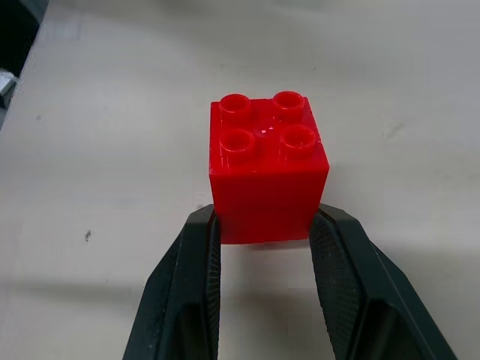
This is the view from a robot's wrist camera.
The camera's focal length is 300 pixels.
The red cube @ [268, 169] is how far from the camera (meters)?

The camera is 0.076 m from the red cube @ [268, 169].

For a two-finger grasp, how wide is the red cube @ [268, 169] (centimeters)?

3.0 cm

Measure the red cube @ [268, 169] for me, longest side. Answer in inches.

I'd put the red cube @ [268, 169] at 1.7 in.

